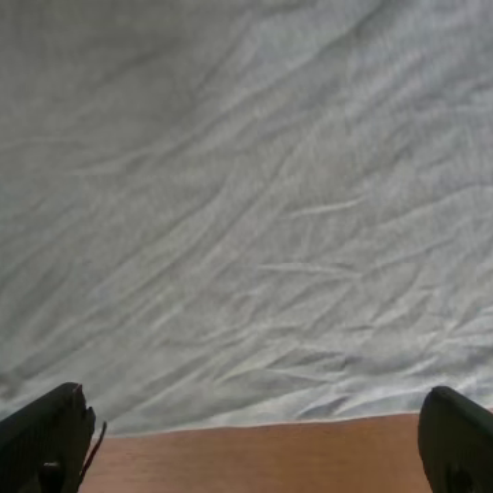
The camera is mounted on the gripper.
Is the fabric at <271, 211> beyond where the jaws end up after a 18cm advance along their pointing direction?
No
